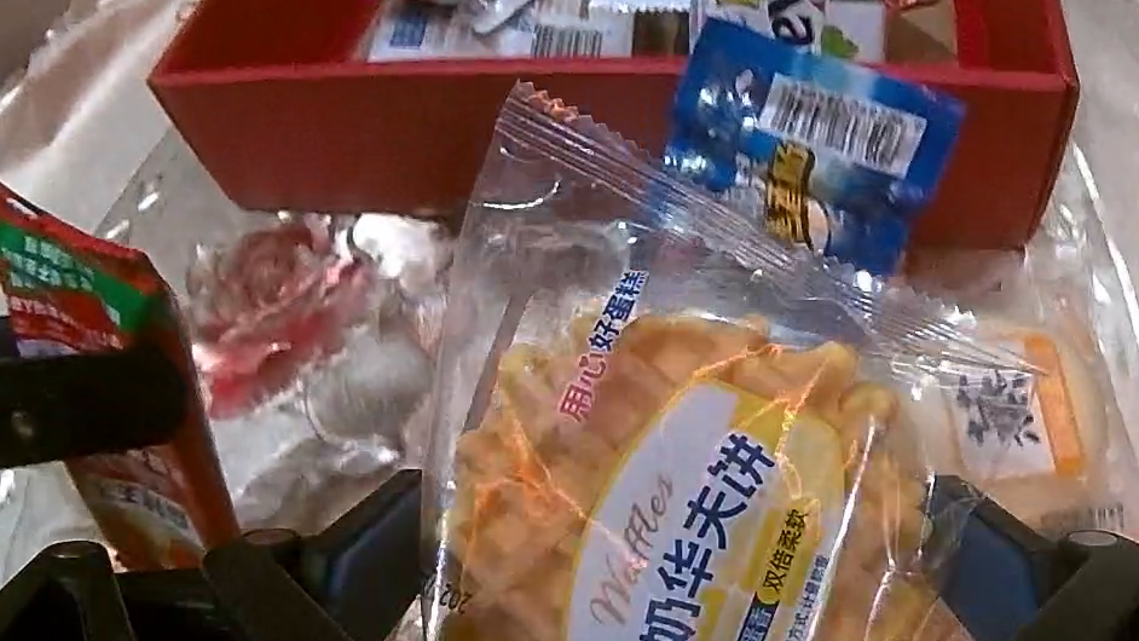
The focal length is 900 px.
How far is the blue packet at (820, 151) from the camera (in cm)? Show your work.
Physical size ~ 6.8 cm
Edges: (674, 98), (934, 192)
Apparent size = sqrt((934 - 674)**2 + (192 - 98)**2) = 276 px
Distance = focal length * physical size / apparent size = 900 * 6.8 / 276 = 22.2 cm
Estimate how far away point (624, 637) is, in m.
0.110
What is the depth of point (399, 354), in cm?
26.1
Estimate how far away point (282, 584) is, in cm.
8.0
